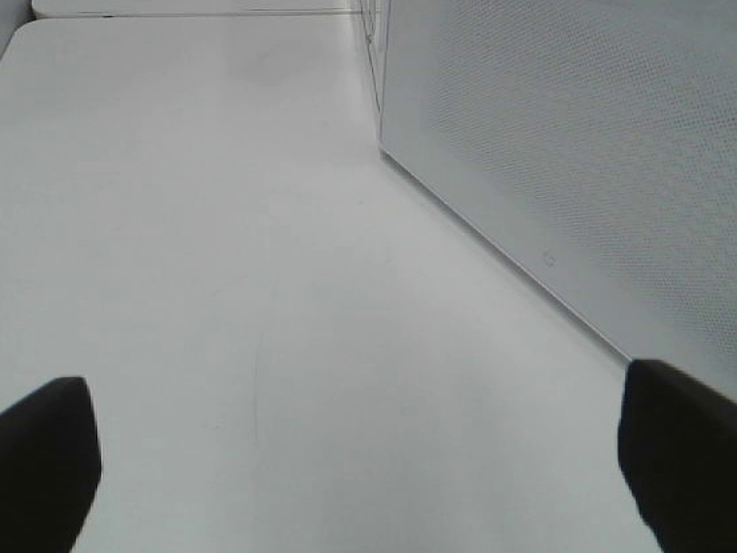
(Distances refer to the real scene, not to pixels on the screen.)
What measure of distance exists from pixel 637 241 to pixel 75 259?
368 millimetres

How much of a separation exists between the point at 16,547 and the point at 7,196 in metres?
0.475

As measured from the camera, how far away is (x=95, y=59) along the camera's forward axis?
24.38 inches

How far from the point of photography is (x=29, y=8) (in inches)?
26.65

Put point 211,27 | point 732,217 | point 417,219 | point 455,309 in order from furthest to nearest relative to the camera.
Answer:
point 211,27 → point 417,219 → point 455,309 → point 732,217

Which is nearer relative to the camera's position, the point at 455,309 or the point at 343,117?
the point at 455,309

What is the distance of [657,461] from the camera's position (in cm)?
11.1

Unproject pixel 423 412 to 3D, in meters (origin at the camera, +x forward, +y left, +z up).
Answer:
(0.398, -0.032, -0.081)

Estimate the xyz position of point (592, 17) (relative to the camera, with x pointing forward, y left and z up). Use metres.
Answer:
(0.321, -0.110, 0.127)

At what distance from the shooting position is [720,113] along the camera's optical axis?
29.3 centimetres

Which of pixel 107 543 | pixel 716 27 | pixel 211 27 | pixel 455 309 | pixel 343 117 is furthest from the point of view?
pixel 211 27

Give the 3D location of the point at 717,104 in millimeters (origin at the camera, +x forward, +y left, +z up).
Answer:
(292, -154, 76)

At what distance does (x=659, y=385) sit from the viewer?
0.359 feet

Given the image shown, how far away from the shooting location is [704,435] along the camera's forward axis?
0.098 metres

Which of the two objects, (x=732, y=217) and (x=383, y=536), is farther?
(x=383, y=536)

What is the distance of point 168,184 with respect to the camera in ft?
1.689

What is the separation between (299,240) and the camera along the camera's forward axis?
1.580 feet

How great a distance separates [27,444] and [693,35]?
0.297 metres

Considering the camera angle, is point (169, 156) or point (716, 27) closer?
point (716, 27)

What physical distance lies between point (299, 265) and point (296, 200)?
0.066 m

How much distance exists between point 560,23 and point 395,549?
28.4 cm

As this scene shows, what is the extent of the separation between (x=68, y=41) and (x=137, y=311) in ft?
1.158

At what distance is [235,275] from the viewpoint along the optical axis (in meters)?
0.460
